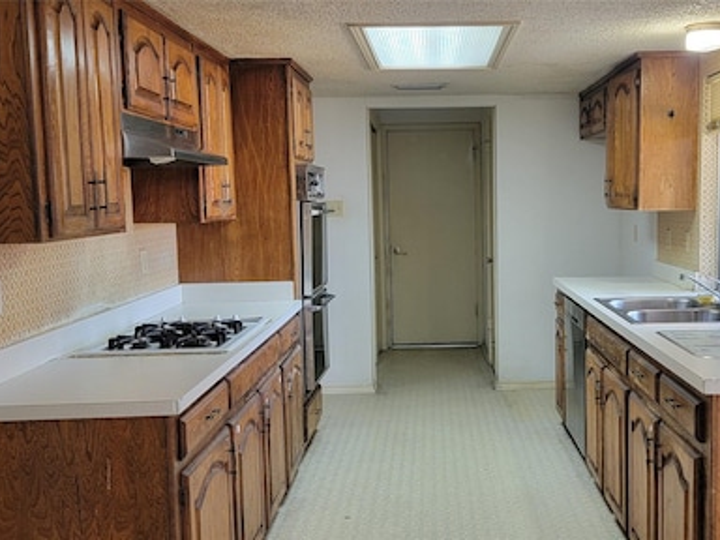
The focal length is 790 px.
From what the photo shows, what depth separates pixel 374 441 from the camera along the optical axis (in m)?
4.51

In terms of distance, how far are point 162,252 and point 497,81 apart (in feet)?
7.21

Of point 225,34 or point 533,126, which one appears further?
point 533,126

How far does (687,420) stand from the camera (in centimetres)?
221

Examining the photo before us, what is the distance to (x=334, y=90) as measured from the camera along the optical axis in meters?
5.13

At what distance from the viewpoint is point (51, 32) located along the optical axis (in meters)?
2.18

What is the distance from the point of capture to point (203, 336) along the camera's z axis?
304cm

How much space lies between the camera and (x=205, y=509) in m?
2.38

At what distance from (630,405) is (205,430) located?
4.98ft

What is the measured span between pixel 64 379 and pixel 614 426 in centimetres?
203

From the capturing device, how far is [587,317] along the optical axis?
3644 millimetres

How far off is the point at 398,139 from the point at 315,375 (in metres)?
2.96

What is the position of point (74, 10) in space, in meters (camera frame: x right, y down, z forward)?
(-0.81, -0.74, 2.36)

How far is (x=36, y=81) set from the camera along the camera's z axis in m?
2.10

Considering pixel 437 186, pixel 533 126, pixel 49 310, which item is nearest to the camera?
pixel 49 310

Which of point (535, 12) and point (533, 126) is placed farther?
point (533, 126)

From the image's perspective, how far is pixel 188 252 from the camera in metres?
4.29

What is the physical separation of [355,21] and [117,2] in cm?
88

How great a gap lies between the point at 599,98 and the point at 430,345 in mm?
3126

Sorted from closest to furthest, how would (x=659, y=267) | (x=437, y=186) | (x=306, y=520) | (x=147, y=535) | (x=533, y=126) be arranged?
(x=147, y=535)
(x=306, y=520)
(x=659, y=267)
(x=533, y=126)
(x=437, y=186)

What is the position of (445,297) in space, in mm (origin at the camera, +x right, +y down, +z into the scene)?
(766, 244, 7068)

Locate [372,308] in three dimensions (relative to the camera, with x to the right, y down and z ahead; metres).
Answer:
(0.09, 0.27, 5.58)

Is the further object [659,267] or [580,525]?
[659,267]
